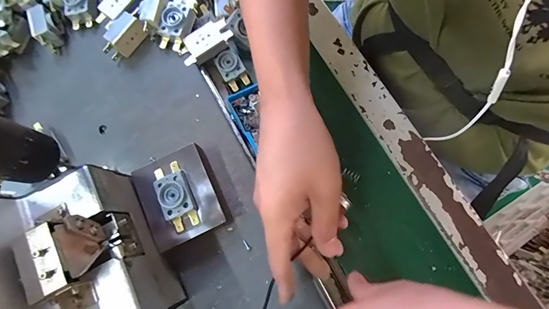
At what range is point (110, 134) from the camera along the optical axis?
335 millimetres

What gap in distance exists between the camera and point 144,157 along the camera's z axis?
326 mm

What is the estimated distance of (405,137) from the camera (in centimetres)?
33.4

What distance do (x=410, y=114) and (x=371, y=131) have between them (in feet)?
0.171

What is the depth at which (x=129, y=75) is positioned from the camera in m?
0.348

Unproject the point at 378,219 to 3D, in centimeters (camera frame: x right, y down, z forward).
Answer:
(10.5, 6.5, 32.1)

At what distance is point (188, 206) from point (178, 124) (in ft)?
0.315

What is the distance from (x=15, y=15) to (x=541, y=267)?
2.768ft

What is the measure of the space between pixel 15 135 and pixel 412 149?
326 mm

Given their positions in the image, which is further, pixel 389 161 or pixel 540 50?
pixel 389 161

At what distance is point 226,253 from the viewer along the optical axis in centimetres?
29.6

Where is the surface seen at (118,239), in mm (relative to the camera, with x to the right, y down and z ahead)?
(-115, 63, 235)

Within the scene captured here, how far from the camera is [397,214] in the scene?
1.053 ft

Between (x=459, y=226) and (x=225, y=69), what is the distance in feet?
0.946

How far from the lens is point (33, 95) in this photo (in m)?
0.352

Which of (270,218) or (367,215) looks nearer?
(270,218)

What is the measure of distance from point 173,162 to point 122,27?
0.156 metres

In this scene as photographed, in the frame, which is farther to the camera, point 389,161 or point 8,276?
point 389,161

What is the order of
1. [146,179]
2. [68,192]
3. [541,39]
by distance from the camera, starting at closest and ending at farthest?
1. [541,39]
2. [68,192]
3. [146,179]

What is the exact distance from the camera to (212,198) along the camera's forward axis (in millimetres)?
283

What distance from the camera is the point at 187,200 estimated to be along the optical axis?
277 mm

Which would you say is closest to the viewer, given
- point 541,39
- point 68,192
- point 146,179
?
point 541,39

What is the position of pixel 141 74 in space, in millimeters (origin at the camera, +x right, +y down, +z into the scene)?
(-145, -87, 347)
